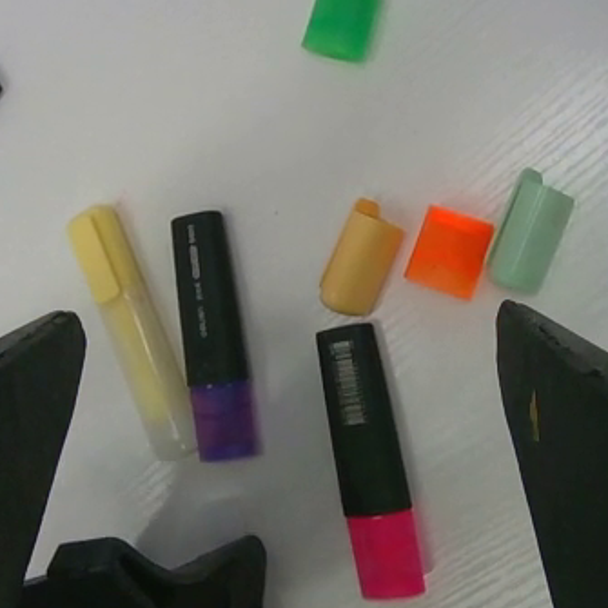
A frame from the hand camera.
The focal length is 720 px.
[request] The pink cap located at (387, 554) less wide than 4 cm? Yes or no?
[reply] yes
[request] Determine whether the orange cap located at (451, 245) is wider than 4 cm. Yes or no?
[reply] no
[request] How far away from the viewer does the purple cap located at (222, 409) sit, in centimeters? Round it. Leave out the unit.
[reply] 30
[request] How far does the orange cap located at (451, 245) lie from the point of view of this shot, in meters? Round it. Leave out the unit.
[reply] 0.27
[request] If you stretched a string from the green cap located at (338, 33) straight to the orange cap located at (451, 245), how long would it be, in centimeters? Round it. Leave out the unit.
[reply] 10
